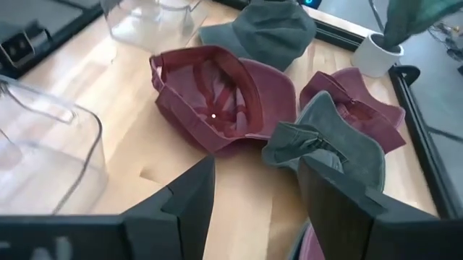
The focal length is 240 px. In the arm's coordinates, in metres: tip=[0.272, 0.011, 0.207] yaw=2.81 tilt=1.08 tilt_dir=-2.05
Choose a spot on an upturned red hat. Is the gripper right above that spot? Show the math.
Upturned red hat: at (221, 97)
Going straight down, the gripper lands: below the image
Error right in the image ≈ 0.024 m
Error up in the image ≈ 0.258 m
Image right, in the arm's axes = (cos(yaw), sin(yaw)) = (cos(2.81), sin(2.81)) = (-0.946, 0.326)
Image up, in the arm's axes = (-sin(yaw), cos(yaw)) = (-0.326, -0.946)
Move = error right * image right + error up * image up = 0.024 * (-0.946, 0.326) + 0.258 * (-0.326, -0.946) = (-0.107, -0.236) m
New position = tip + move = (0.272, 0.011) + (-0.107, -0.236) = (0.165, -0.225) m
Distance to move = sqrt((-0.107)^2 + (-0.236)^2) = 0.259 m
Lined up (within 0.02 m)? 0.259 >= 0.02, so no
